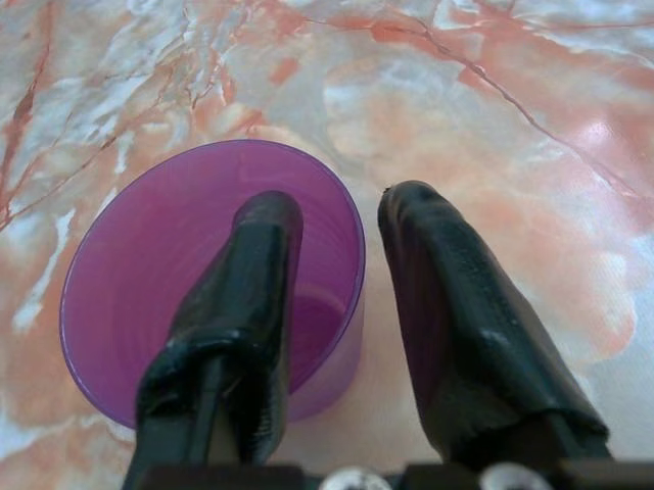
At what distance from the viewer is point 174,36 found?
0.340m

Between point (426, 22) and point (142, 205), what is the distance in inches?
8.93

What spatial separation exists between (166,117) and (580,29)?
0.845 feet

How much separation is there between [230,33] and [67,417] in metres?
0.278

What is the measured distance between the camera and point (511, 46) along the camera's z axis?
0.769ft

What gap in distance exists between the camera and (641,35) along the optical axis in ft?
0.706

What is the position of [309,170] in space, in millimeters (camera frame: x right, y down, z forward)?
(-5, -21, 121)

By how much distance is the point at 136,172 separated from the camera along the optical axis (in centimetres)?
25.7

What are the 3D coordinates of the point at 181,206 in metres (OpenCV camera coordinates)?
(-0.044, -0.011, 0.127)

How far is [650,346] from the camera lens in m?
0.138

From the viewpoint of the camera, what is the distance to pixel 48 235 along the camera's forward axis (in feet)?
0.805

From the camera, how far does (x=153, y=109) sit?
29.0 cm

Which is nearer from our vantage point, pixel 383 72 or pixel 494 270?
pixel 494 270

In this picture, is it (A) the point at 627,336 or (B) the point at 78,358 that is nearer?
(B) the point at 78,358

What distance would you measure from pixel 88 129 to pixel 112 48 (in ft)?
0.342

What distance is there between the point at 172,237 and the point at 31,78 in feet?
1.138

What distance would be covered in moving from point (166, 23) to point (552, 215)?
344 millimetres

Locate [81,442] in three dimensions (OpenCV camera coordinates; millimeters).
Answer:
(-100, 83, 170)

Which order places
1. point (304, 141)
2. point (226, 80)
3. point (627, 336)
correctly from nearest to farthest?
1. point (627, 336)
2. point (304, 141)
3. point (226, 80)

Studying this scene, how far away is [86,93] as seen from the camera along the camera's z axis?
326mm

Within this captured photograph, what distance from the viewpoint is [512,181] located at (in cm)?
18.6

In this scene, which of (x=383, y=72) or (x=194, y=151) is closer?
(x=194, y=151)

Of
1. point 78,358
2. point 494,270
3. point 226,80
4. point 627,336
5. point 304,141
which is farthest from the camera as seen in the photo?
point 226,80
